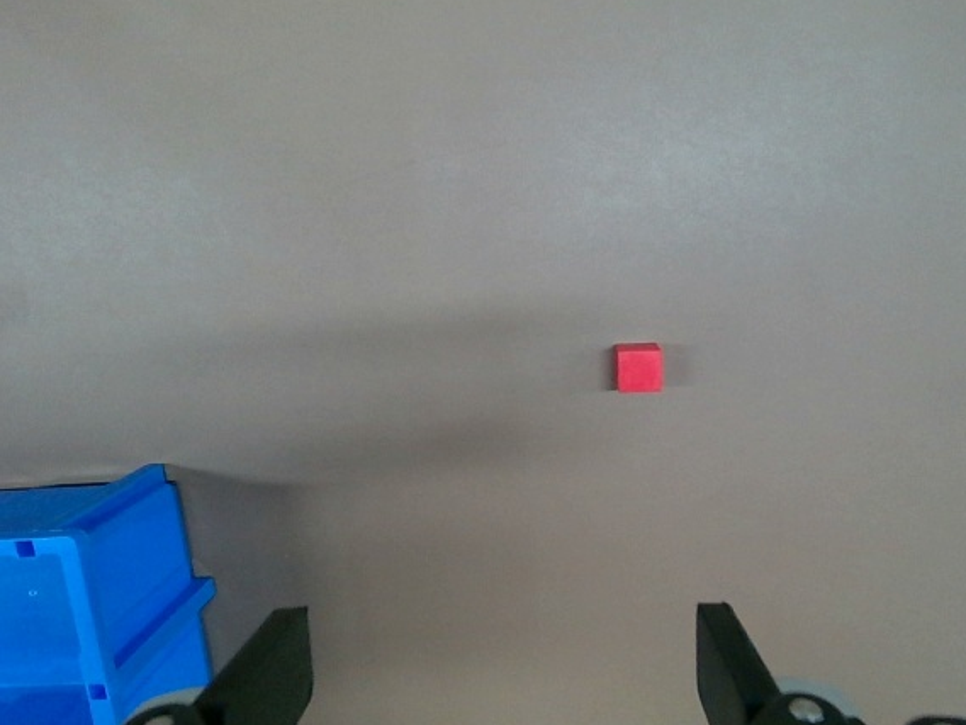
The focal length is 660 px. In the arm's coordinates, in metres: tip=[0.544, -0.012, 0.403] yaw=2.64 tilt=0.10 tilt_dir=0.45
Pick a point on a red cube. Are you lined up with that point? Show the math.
Red cube: at (639, 362)
Spot straight below the gripper: (558, 353)
Gap right in the picture ≈ 0.066 m
Gap up in the picture ≈ -0.002 m
Picture right, in the arm's axes = (cos(yaw), sin(yaw)) = (cos(2.64), sin(2.64)) = (-0.877, 0.481)
Picture up, in the arm's axes = (-sin(yaw), cos(yaw)) = (-0.481, -0.877)
Move = gap right × picture right + gap up × picture up = 0.066 × (-0.877, 0.481) + (-0.002) × (-0.481, -0.877) = (-0.057, 0.034) m
New position = tip + move = (0.544, -0.012) + (-0.057, 0.034) = (0.487, 0.022) m
Length of the move = √((-0.057)² + 0.034²) = 0.066 m
Lined up (within 0.02 m)? 0.066 ≥ 0.02, so no
